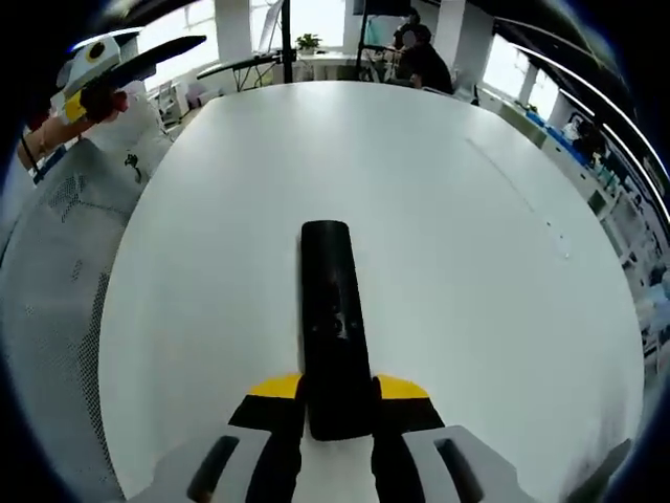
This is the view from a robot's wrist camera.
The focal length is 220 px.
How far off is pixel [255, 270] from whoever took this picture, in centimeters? 17 centimeters
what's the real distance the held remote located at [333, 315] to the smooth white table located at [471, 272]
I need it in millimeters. 136 millimeters
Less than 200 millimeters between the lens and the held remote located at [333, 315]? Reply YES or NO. YES
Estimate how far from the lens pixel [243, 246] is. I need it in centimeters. 18 centimeters
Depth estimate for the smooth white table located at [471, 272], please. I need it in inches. 7 inches
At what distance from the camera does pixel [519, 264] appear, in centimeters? 19 centimeters
